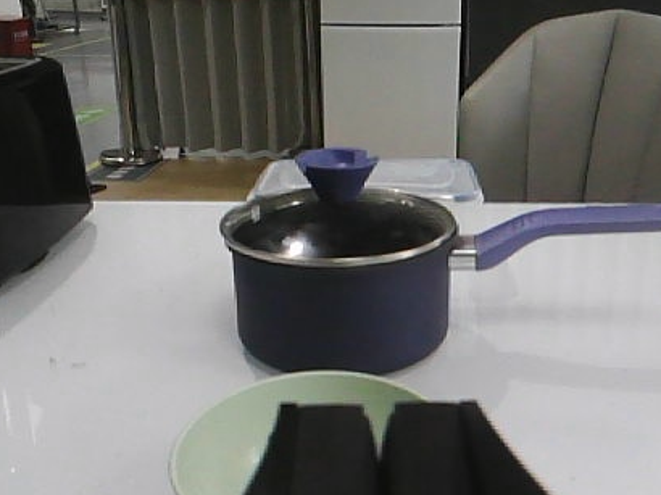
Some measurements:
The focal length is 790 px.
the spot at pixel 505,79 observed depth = 1496 mm
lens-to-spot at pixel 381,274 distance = 515 mm
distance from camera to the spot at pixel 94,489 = 460 mm
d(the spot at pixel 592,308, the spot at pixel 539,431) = 187 mm
